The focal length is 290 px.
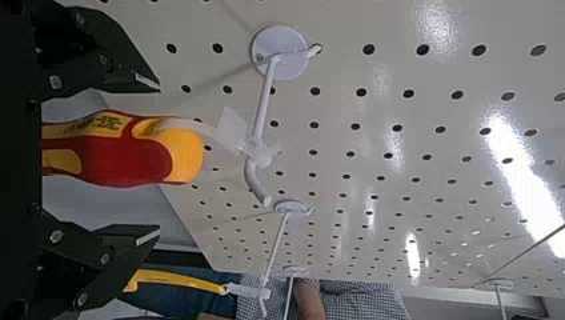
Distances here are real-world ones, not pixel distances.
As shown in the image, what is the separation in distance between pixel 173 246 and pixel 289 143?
0.367 metres

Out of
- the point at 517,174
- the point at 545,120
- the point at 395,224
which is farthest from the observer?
the point at 395,224

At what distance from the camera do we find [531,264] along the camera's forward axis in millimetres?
344

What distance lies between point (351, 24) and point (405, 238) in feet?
0.830

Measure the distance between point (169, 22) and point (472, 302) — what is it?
6.967 ft

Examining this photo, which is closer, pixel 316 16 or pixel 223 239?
pixel 316 16

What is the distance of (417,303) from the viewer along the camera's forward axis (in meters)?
1.801

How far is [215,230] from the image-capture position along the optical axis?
35.6 centimetres

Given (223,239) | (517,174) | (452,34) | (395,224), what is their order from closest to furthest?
(452,34), (517,174), (395,224), (223,239)

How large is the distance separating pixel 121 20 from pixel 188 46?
38 millimetres

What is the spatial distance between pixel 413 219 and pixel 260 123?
8.99 inches

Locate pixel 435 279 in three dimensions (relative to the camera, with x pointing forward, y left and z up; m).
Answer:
(0.413, -0.217, -0.167)

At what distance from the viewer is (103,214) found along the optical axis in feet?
1.416

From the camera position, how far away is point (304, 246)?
0.365 meters

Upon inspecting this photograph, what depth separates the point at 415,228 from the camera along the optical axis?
30.4 cm

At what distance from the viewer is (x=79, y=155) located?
0.352 feet

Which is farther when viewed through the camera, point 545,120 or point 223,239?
point 223,239

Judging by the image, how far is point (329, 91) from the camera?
7.25 inches

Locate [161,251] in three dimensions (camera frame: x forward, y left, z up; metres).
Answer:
(0.490, 0.208, -0.150)

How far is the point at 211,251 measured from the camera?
40.9 centimetres

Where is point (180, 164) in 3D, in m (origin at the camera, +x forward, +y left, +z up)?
(0.109, 0.039, 0.000)

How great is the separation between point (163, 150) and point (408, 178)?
0.662 feet

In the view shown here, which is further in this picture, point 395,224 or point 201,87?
point 395,224
